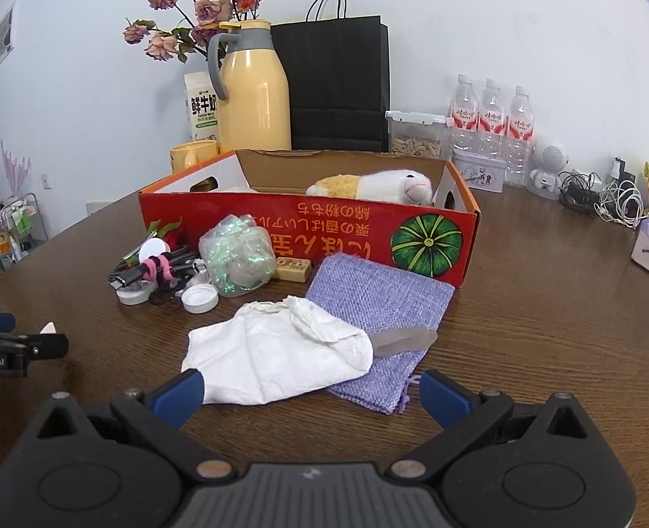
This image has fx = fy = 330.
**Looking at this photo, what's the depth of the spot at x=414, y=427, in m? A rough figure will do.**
around 0.16 m

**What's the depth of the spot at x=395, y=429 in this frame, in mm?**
around 159 mm

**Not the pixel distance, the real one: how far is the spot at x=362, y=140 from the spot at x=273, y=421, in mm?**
around 586 mm

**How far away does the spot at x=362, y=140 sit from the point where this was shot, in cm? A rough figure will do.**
around 63 cm

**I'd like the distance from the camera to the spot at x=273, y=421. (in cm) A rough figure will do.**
around 16 cm

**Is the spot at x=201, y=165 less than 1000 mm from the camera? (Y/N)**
Y

